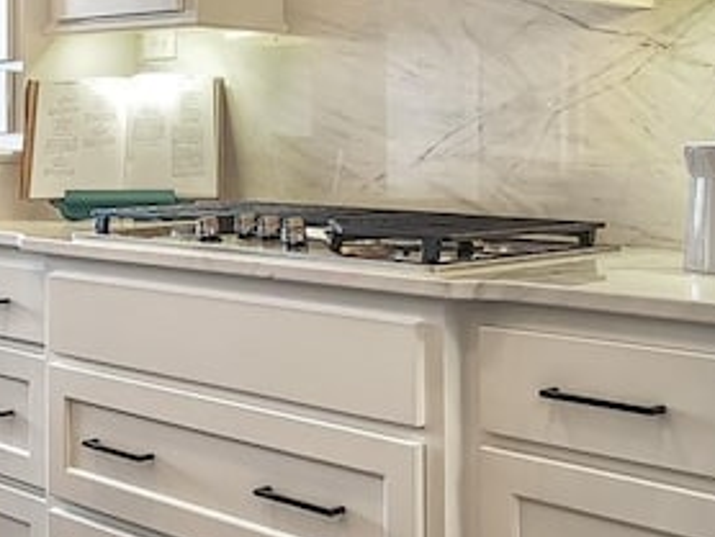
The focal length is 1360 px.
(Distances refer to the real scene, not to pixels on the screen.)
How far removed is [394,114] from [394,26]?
18cm

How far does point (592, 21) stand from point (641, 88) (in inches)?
6.3

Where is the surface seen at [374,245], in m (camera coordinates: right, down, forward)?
(0.03, -0.04, 2.10)

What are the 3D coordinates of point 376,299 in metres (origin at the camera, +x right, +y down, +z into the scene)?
(0.03, 0.04, 2.01)

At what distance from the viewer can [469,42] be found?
268 centimetres

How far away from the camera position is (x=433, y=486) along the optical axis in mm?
1980

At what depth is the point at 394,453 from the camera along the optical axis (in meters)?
2.01

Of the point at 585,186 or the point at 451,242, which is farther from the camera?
the point at 585,186

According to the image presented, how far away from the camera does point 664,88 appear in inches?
95.2

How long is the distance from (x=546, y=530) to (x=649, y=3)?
0.99 meters

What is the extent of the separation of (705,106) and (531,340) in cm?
70

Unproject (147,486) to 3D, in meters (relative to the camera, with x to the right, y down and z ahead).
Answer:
(-0.37, 0.38, 2.40)

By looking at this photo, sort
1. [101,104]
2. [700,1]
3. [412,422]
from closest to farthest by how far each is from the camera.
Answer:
[412,422] < [700,1] < [101,104]

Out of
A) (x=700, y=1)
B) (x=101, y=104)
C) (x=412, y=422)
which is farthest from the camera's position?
(x=101, y=104)

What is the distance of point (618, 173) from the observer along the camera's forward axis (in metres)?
2.49

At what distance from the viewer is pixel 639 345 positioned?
70.8 inches

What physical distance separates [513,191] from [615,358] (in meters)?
0.87

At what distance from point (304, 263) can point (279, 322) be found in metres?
0.11

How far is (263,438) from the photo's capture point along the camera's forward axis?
219 centimetres

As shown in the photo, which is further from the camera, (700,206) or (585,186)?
(585,186)

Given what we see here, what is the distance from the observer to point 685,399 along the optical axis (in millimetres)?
1760

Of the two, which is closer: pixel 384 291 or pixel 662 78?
pixel 384 291

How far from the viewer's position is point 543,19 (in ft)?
8.39
